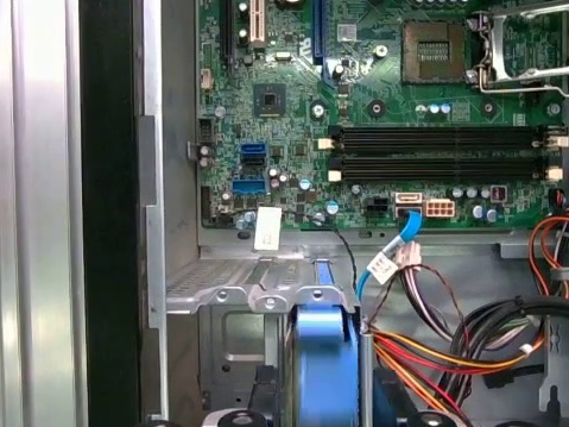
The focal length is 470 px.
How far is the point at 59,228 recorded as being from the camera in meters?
0.35

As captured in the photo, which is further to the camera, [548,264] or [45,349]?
[45,349]

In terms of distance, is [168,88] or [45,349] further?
[45,349]

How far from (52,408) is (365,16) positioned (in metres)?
0.36

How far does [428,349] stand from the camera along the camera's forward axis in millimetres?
260

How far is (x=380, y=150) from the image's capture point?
1.010 ft

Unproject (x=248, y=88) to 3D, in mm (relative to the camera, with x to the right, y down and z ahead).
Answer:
(-24, -84, 316)

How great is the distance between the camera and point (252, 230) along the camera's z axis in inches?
12.68

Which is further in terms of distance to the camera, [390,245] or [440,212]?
[440,212]

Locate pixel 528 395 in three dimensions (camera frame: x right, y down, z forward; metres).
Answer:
(0.174, 0.130, 0.330)

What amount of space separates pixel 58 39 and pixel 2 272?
0.17 meters

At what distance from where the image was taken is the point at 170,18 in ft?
0.89

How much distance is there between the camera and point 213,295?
18.0 centimetres

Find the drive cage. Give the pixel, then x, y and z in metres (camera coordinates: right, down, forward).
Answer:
(219, 296), at (-0.025, 0.031, 0.180)

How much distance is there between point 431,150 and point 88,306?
0.23 meters

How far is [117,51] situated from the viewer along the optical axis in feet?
0.53

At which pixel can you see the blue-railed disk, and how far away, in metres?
[323,381], 0.179 metres

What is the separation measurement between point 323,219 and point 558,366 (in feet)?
0.55

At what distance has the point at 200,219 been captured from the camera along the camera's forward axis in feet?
1.06
